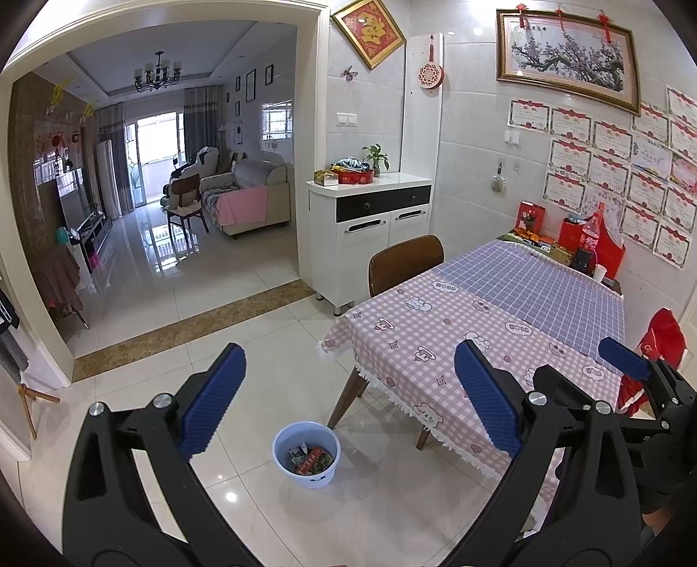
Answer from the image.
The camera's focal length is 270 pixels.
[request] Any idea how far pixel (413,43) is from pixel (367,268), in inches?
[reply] Approximately 71.1 inches.
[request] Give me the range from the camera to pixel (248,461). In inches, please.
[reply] Approximately 35.1 inches.
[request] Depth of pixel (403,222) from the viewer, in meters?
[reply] Approximately 1.862 meters.
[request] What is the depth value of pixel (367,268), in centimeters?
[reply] Approximately 182.5 centimeters.
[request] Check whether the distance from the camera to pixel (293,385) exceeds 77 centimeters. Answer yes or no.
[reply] Yes.
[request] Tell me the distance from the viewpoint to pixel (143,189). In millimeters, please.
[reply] Approximately 4416 millimeters.
